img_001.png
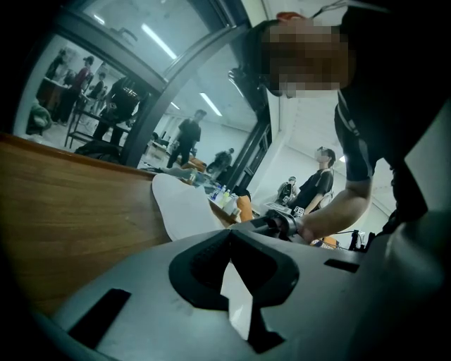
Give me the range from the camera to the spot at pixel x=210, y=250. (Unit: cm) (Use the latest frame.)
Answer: Depth: 7.4 centimeters.
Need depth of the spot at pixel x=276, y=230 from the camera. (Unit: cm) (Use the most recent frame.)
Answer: About 19.0 centimeters from the camera.
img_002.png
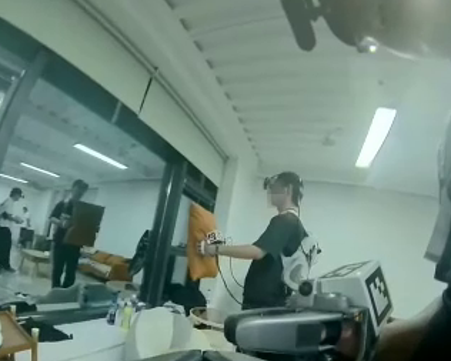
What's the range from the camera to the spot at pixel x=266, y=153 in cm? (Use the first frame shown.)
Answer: Its depth is about 280.2 centimeters.
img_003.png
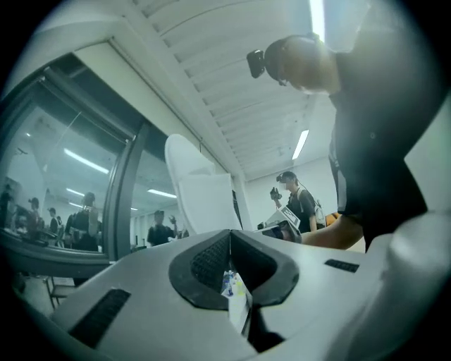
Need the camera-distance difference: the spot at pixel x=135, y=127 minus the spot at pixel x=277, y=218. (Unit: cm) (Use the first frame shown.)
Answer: The gap is 26.4 centimeters.
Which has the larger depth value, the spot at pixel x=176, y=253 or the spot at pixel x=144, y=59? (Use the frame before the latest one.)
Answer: The spot at pixel x=176, y=253, I'd say.
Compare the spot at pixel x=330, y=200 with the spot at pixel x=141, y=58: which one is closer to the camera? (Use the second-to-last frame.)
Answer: The spot at pixel x=141, y=58, by the look of it.
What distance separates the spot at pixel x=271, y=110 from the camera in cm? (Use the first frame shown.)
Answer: The depth is 164.5 centimeters.
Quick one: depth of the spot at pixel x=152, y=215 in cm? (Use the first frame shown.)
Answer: Maybe 17.8 centimeters.
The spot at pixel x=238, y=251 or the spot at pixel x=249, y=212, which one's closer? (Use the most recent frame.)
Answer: The spot at pixel x=238, y=251, by the look of it.
